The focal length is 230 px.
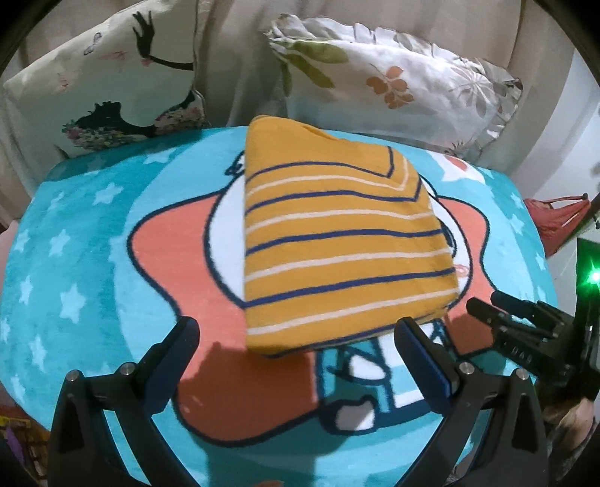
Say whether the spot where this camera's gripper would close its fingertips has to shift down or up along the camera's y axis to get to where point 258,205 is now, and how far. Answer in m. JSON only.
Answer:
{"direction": "up", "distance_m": 0.078}

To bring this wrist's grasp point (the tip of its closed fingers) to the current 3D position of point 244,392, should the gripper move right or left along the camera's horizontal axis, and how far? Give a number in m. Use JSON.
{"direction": "left", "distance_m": 0.047}

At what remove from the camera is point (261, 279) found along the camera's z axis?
181 millimetres

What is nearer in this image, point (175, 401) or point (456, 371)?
point (456, 371)

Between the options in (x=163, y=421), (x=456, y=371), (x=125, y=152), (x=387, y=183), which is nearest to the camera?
(x=456, y=371)

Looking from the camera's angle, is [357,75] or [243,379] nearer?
[243,379]

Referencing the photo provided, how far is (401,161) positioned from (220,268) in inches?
10.88

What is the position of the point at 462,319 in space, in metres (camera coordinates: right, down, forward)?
(0.210, 0.087, 0.228)

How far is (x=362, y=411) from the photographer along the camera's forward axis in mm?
175

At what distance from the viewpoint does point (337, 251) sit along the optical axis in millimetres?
190

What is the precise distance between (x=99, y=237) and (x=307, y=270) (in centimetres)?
28.0

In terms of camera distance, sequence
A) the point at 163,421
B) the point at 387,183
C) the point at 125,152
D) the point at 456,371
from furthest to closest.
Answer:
the point at 125,152, the point at 387,183, the point at 163,421, the point at 456,371

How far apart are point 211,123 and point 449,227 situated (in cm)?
46.8

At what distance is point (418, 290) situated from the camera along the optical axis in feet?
0.637

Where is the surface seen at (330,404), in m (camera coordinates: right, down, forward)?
(0.030, 0.141, 0.177)

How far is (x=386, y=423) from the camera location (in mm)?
169

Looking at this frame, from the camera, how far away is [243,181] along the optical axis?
28.4 centimetres

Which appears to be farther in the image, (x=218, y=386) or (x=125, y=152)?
(x=125, y=152)

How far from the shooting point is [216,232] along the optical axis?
24.9 centimetres

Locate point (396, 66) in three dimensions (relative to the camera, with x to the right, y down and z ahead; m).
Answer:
(0.150, -0.280, 0.240)

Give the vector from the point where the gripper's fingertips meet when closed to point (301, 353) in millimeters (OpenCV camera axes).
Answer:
(4, 60, 69)

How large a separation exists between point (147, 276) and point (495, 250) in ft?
1.675

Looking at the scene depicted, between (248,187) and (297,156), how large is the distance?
63 millimetres

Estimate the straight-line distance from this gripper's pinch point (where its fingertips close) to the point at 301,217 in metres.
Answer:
0.093

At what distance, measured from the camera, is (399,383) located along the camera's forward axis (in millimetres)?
190

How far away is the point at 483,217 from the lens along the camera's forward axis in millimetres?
316

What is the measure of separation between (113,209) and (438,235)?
41.6cm
